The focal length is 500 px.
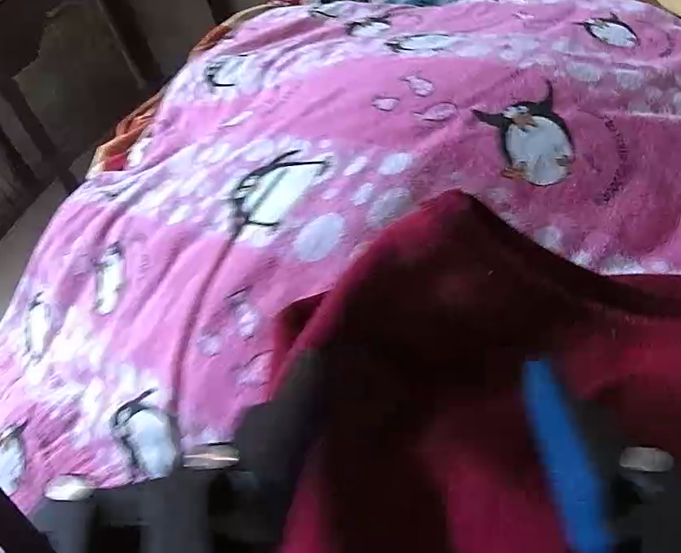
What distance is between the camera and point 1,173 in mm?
1722

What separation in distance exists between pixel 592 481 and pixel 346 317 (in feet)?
0.246

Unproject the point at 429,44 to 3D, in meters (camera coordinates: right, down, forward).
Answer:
(0.050, -0.137, 0.270)

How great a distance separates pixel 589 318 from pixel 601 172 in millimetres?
94

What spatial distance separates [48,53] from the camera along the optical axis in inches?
70.33

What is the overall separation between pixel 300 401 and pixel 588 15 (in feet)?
1.064

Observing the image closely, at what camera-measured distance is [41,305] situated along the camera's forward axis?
0.327m

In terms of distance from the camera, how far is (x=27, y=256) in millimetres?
1633

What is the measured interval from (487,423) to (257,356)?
0.311 feet

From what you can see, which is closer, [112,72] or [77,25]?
[77,25]

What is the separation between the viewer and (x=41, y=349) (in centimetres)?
31.6

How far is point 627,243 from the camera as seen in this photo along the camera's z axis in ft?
0.599

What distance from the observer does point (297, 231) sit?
21.2cm

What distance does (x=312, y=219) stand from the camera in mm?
213

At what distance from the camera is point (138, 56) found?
2.078 meters

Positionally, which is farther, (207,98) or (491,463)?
(207,98)

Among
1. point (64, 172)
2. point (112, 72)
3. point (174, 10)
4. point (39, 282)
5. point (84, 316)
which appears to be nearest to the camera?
point (84, 316)

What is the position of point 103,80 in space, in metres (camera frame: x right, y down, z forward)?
(-1.177, -0.891, 2.071)

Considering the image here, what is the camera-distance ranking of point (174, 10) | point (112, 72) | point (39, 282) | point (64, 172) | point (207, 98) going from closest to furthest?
1. point (39, 282)
2. point (207, 98)
3. point (64, 172)
4. point (174, 10)
5. point (112, 72)

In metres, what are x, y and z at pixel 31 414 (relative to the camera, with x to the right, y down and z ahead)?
(-0.190, 0.085, 0.251)

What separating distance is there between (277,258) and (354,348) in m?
0.090

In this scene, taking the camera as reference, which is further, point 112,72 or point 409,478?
point 112,72

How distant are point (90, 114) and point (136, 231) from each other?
2.233 meters
